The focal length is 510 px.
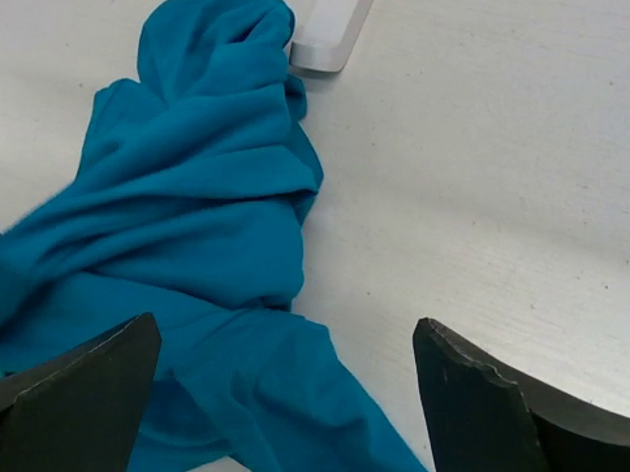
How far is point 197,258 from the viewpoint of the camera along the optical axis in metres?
0.241

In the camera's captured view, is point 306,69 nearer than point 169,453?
No

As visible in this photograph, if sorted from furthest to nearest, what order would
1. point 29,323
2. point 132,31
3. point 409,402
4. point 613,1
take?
point 132,31 > point 613,1 > point 409,402 > point 29,323

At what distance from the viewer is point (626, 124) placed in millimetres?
294

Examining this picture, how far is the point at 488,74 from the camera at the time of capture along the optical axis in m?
0.326

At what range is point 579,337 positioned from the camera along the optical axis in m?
0.258

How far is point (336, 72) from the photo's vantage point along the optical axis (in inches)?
13.83

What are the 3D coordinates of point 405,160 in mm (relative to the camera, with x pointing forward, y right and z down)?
(317, 55, -46)

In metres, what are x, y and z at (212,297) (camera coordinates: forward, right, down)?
(0.240, -0.049, 0.029)

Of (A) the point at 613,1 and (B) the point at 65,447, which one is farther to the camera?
(A) the point at 613,1

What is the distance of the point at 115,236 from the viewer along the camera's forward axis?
230 mm

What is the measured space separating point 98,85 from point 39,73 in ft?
0.204

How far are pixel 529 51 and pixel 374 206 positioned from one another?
13.8 centimetres

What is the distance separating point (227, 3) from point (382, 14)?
107 millimetres

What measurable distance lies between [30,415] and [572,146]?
0.302 m

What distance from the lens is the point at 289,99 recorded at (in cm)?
32.0

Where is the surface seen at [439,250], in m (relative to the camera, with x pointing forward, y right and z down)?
(0.291, 0.070, 0.008)

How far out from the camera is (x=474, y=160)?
0.307 m

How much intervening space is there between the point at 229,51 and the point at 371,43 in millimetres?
119

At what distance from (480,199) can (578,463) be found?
24.4 cm

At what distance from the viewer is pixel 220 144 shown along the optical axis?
260 mm

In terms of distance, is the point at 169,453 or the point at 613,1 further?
the point at 613,1

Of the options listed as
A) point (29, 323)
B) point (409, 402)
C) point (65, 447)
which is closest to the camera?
point (65, 447)
